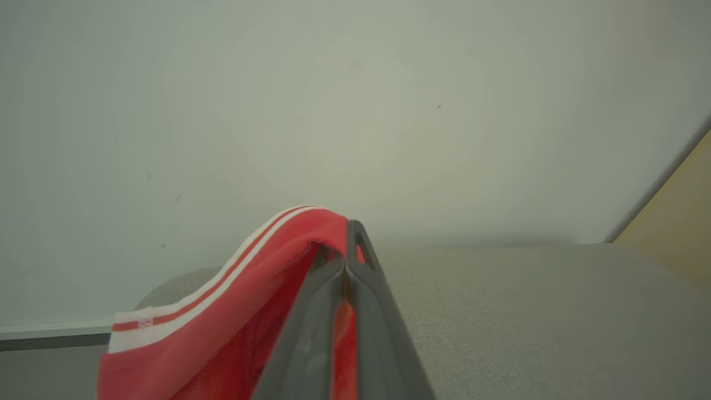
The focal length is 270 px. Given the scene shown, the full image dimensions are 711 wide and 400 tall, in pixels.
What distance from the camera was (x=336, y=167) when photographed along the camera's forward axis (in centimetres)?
40.1

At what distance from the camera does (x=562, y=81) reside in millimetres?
402

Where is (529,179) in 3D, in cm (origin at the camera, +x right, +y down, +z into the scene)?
(33.6, -8.3, 51.0)

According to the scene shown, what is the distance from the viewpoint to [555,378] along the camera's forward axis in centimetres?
26.9

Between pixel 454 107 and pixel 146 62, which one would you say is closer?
pixel 146 62

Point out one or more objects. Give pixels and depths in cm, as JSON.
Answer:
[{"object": "seat", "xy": [527, 311], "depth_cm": 34.5}]

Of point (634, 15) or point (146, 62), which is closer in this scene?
point (146, 62)

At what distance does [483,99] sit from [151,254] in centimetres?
55.8

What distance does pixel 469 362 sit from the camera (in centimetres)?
26.6

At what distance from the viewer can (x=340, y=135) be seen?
1.230 ft

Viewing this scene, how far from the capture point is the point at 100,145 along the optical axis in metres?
0.308

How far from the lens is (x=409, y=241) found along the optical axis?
532 millimetres

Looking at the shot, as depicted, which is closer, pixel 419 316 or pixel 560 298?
pixel 419 316

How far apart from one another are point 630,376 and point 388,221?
0.372 metres

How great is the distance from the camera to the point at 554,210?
585 millimetres

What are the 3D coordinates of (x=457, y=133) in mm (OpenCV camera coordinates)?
(158, -138, 415)

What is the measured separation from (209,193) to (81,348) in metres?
0.427

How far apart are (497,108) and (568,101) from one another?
5.39 inches
